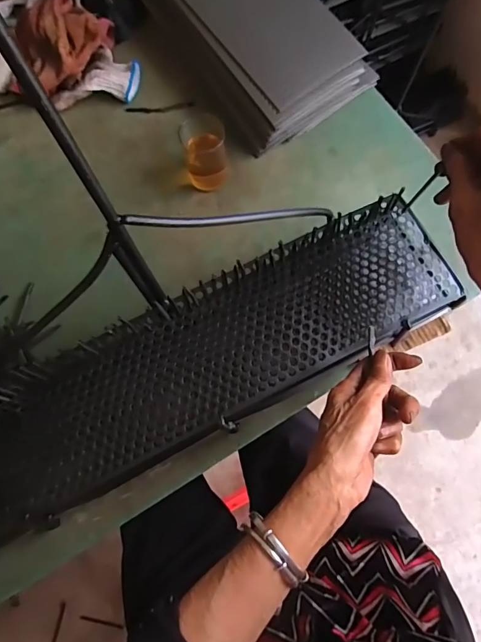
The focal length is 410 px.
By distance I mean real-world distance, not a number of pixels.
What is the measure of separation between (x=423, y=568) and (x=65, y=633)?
3.095 ft

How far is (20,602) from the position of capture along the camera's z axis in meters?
0.940

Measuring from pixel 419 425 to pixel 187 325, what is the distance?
2.803 ft

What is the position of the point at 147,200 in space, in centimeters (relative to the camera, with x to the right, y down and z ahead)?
(-12.5, -16.1, 56.7)

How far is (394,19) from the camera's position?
1057 mm

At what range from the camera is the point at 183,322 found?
44.7 cm

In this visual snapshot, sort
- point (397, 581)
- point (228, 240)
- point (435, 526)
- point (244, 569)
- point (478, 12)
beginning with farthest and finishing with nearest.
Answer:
1. point (478, 12)
2. point (435, 526)
3. point (228, 240)
4. point (397, 581)
5. point (244, 569)

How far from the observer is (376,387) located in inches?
13.41

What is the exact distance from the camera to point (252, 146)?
0.600m

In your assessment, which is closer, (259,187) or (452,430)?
(259,187)

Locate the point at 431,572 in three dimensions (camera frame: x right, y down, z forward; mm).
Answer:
(202, 266, 411)

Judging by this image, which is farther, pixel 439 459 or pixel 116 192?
pixel 439 459

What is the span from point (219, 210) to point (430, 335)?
323mm

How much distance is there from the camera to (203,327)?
44.0 cm

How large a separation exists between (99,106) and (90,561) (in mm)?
976

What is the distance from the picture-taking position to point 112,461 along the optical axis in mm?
401

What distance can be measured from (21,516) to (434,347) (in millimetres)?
1077

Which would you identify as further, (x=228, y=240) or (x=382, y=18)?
(x=382, y=18)

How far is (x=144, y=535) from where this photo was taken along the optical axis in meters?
0.508

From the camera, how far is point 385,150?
23.18 inches

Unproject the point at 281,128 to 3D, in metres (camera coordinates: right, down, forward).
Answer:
(0.056, -0.253, 0.559)

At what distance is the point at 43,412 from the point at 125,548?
246mm

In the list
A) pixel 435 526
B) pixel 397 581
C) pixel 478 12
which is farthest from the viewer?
pixel 478 12
